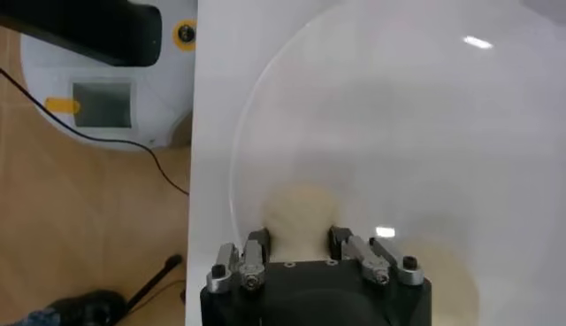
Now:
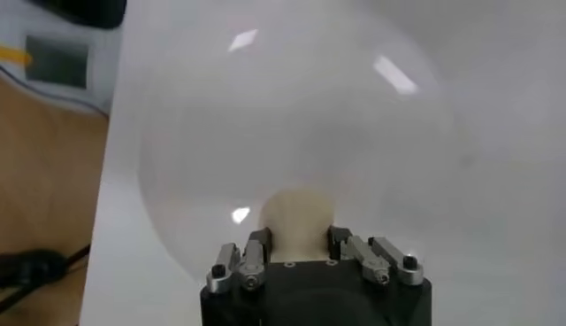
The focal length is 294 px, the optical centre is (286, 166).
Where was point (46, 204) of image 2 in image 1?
[101, 245]
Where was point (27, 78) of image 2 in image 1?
[77, 125]
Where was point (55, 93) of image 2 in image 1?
[103, 136]
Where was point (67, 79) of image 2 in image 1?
[113, 122]
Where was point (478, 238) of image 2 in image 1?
out of view
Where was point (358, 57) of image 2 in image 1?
[480, 50]
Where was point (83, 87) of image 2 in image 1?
[128, 126]
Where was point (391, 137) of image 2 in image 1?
[536, 143]
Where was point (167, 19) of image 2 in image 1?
[245, 41]
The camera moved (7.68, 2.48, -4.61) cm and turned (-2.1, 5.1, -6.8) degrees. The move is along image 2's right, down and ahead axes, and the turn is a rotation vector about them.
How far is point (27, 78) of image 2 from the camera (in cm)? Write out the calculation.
Match in image 1: (77, 125)
Lens distortion: small
Without the rotation = (77, 125) rotated by (2.1, -5.1, 6.8) degrees = (41, 83)
Disparity in x = 41 - 27 = 14 px
Pixels from centre = 41 - 286 = -245 px
Depth = (focal length * move right - pixels from centre * move ahead) / disparity = (294 * 7.68 - (-245) * (-4.61)) / 14 = (2257.92 - 1129.45) / 14 = 1128.47 / 14 = 80.6 cm
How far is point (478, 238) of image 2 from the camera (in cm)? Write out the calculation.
Match in image 1: out of view, so can't triangulate
Estimated depth ≈ 30.5 cm
